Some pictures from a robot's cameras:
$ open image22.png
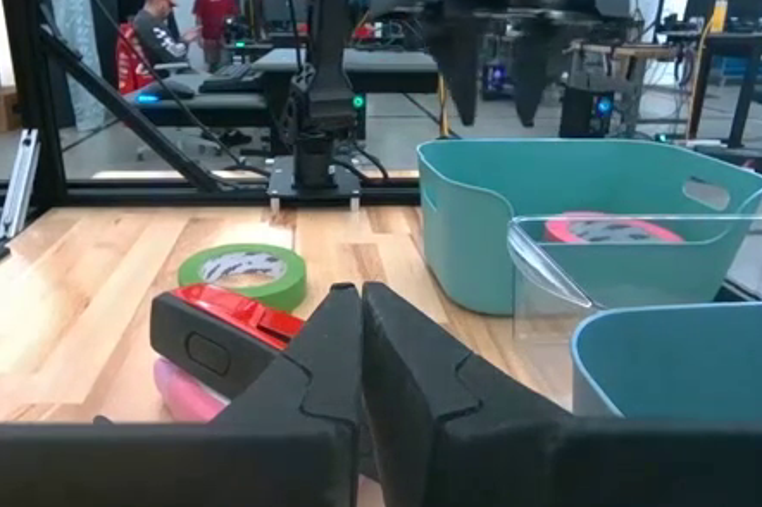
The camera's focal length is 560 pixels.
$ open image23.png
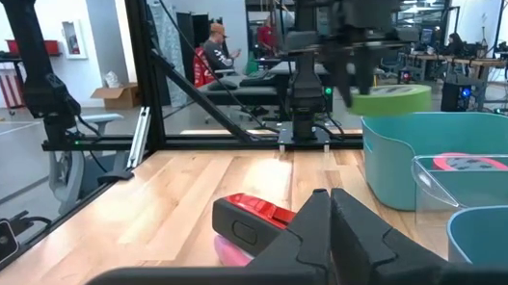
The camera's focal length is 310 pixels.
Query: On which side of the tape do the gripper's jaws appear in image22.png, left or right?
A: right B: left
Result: A: right
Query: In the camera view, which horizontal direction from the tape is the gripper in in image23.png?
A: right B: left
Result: B: left
